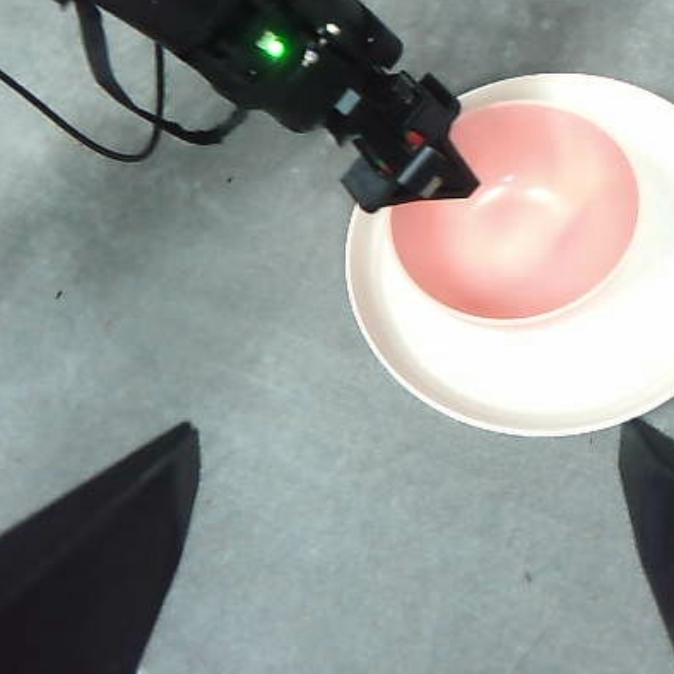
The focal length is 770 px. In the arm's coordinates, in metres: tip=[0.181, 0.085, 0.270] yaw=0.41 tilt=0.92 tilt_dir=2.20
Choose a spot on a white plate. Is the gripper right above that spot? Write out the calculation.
White plate: pixel (591, 366)
Where the gripper would land: (563, 612)
Error right in the image: about 0.024 m
Error up in the image: about 0.107 m
Image right, in the arm's axes = (cos(yaw), sin(yaw)) = (cos(0.41), sin(0.41)) = (0.917, 0.399)
Image up, in the arm's axes = (-sin(yaw), cos(yaw)) = (-0.399, 0.917)
Move = error right * image right + error up * image up = 0.024 * (0.917, 0.399) + 0.107 * (-0.399, 0.917) = (-0.021, 0.108) m
Goal = tip + move = (0.181, 0.085) + (-0.021, 0.108) = (0.160, 0.193) m
Length of the move = sqrt((-0.021)^2 + 0.108^2) = 0.110 m
Lined up (within 0.02 m)? 0.110 >= 0.02, so no
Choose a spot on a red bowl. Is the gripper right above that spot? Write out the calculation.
Red bowl: pixel (544, 228)
Where the gripper would land: (563, 612)
Error right in the image: about 0.008 m (as if seen from straight overhead; perspective puts the point's pixel left of the landing spot)
Error up in the image: about 0.189 m
Image right, in the arm's axes = (cos(yaw), sin(yaw)) = (cos(0.41), sin(0.41)) = (0.917, 0.399)
Image up, in the arm's axes = (-sin(yaw), cos(yaw)) = (-0.399, 0.917)
Move = error right * image right + error up * image up = 0.008 * (0.917, 0.399) + 0.189 * (-0.399, 0.917) = (-0.068, 0.177) m
Goal = tip + move = (0.181, 0.085) + (-0.068, 0.177) = (0.113, 0.262) m
Length of the move = sqrt((-0.068)^2 + 0.177^2) = 0.190 m
Lined up (within 0.02 m)? 0.190 >= 0.02, so no
